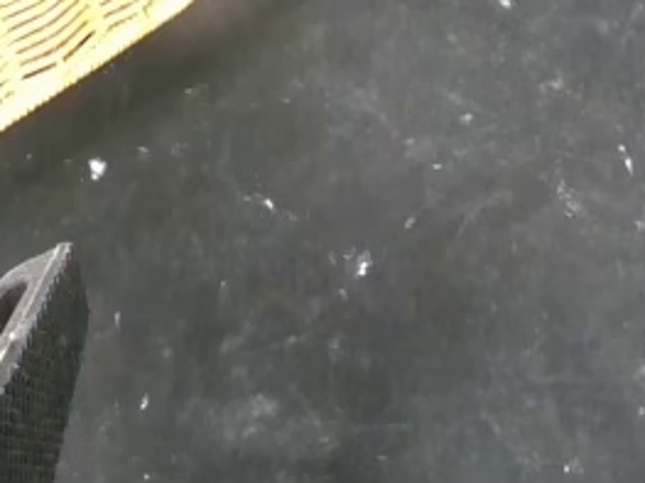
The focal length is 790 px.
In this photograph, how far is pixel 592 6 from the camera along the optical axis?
0.30 m

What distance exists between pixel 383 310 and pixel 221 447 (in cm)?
6.4

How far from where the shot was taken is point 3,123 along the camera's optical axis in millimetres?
258

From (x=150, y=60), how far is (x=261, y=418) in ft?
0.42

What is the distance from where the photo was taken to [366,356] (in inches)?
9.35

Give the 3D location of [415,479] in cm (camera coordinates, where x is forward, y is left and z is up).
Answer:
(22.4, -2.7, -6.8)

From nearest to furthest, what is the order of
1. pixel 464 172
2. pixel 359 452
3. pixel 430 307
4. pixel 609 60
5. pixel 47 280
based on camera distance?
pixel 47 280 → pixel 359 452 → pixel 430 307 → pixel 464 172 → pixel 609 60

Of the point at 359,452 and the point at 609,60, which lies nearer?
the point at 359,452

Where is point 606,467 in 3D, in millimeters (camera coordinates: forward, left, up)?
(230, -84, -66)

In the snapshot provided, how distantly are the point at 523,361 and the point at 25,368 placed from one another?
0.576 feet

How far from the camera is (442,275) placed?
25.0 cm

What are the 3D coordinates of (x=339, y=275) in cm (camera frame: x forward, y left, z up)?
(24.8, -0.5, -1.1)

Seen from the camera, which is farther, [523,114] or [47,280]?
[523,114]

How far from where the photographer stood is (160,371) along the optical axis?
0.23 meters

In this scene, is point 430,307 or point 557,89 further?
point 557,89

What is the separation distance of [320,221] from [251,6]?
0.09 metres

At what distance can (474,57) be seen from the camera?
0.29 meters

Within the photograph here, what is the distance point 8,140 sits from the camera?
258 millimetres

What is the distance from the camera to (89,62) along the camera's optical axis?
0.877 ft

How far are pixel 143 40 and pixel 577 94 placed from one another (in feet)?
0.50

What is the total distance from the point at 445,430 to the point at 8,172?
158 mm

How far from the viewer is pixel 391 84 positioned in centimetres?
27.9

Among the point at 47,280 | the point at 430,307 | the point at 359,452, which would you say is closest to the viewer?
the point at 47,280
